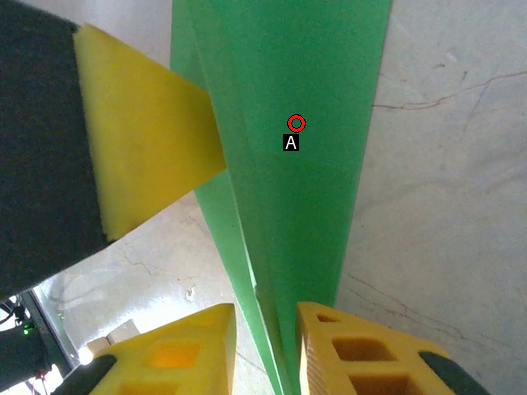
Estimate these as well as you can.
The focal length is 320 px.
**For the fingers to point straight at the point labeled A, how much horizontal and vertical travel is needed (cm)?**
Move 0.9 cm right and 5.0 cm up to align with the point labeled A.

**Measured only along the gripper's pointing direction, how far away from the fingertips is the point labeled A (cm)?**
It's 2.8 cm.

